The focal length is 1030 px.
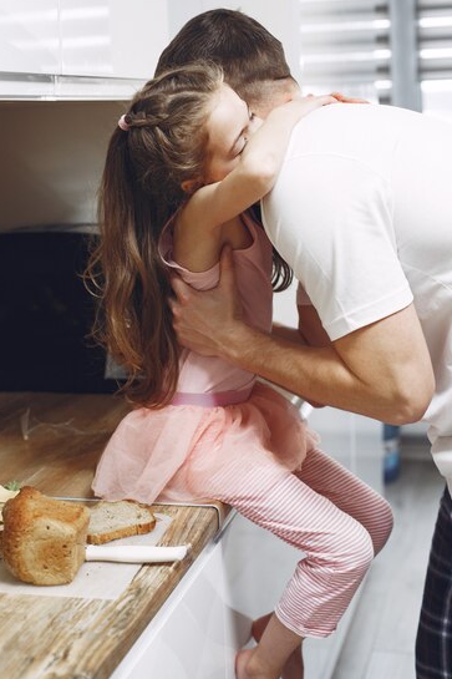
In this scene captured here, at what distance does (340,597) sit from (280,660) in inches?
5.0

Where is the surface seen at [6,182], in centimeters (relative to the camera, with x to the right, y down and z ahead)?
(-44, -31, 204)

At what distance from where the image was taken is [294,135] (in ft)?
4.25

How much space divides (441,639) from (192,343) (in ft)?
2.08

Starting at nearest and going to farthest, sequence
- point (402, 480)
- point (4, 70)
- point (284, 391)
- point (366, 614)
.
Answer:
point (4, 70), point (284, 391), point (366, 614), point (402, 480)

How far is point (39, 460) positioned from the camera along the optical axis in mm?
1624

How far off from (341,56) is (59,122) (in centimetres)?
79

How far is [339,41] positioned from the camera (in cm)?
240

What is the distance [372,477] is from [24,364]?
1147mm

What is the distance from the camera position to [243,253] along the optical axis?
1.53 metres

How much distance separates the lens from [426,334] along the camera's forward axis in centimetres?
136

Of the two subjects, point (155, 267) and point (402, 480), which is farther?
point (402, 480)

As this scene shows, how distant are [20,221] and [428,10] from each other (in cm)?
204

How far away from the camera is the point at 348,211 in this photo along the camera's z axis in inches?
47.5

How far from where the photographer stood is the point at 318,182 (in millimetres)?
1215

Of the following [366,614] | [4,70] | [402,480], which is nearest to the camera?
[4,70]

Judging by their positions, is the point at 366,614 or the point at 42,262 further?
the point at 366,614

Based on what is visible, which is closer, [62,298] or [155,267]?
[155,267]

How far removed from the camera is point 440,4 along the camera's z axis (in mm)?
3497

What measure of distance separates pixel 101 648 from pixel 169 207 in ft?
2.20

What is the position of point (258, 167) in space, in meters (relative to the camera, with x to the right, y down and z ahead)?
(0.04, -0.20, 1.23)

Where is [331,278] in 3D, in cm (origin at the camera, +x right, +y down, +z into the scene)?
(13, -7, 123)

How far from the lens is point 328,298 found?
4.10 ft
